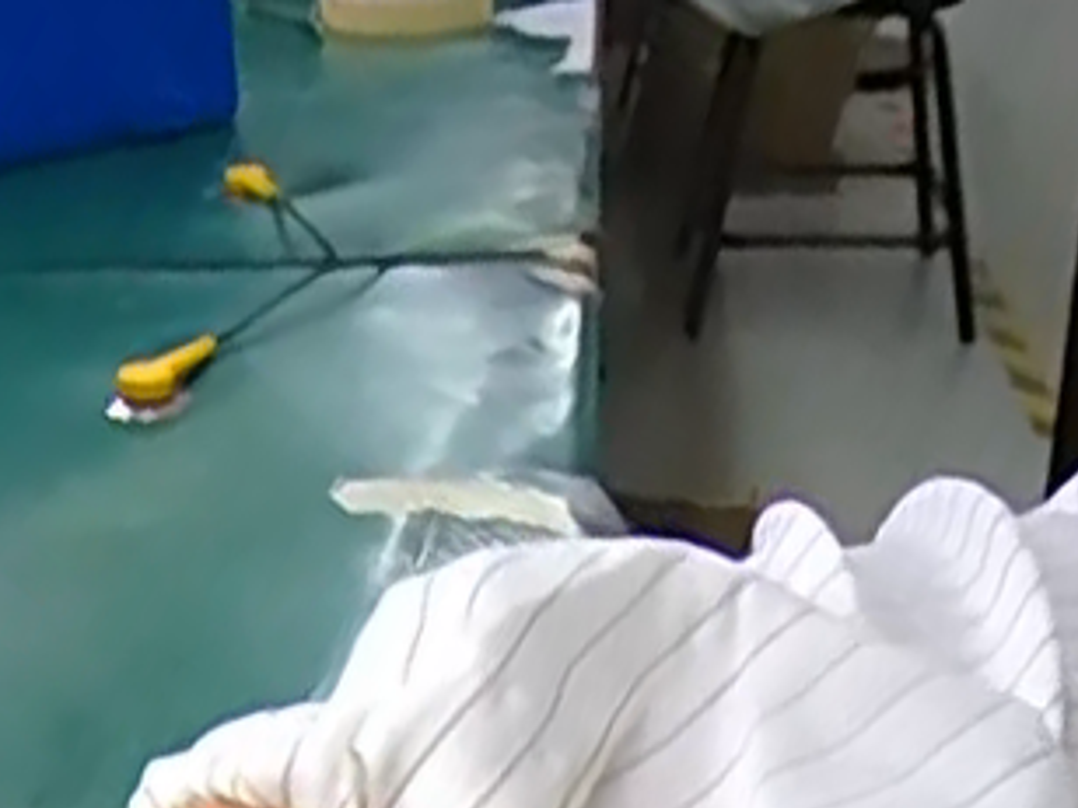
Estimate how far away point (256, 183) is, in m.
0.62
